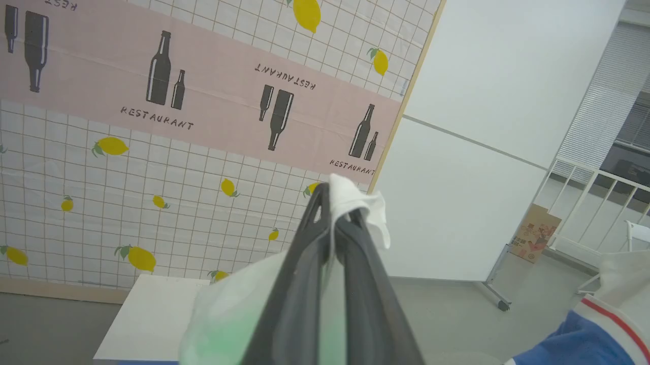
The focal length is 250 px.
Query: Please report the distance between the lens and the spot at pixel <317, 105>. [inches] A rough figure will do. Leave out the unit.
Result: 28
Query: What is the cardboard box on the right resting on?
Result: The cardboard box is resting on the grey floor.
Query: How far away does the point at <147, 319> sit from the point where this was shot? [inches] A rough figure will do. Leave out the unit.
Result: 25
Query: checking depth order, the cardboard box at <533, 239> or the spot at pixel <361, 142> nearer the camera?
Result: spot at pixel <361, 142>
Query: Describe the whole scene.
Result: A dark gripper holds a piece of white material in an indoor space with a grey floor. Behind it is a panel with a grid, fruit prints and a pink band showing bottles, next to a plain white board. On the right there are white railings, a brown box and some white and blue material with a red stripe.
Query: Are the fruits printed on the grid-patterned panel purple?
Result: No, the fruits printed on the panel are yellow.
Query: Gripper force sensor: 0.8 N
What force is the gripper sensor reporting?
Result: 0.8 N
